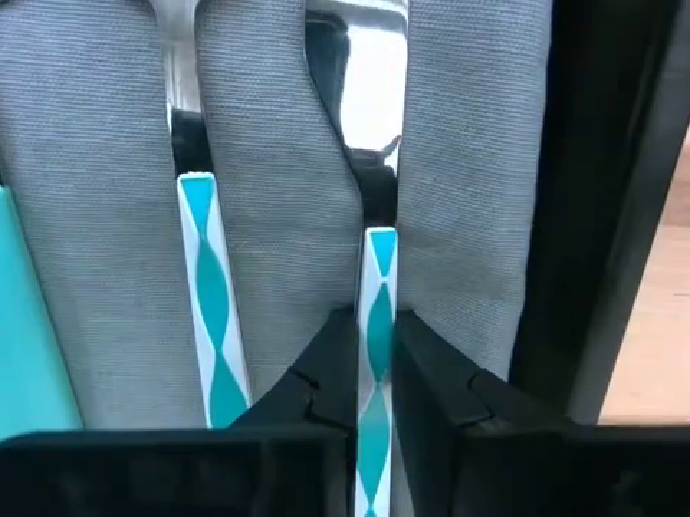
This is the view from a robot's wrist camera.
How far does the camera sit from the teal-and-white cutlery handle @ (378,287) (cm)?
The teal-and-white cutlery handle @ (378,287) sits about 9.7 centimeters away.
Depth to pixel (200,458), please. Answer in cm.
Close to 3.4 centimeters.
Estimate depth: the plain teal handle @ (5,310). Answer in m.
It's roughly 0.092 meters from the lens.
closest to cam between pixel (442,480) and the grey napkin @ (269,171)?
It looks like pixel (442,480) is nearer.
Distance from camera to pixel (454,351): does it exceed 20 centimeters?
no
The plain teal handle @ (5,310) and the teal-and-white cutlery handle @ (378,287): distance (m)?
About 0.076 meters apart.
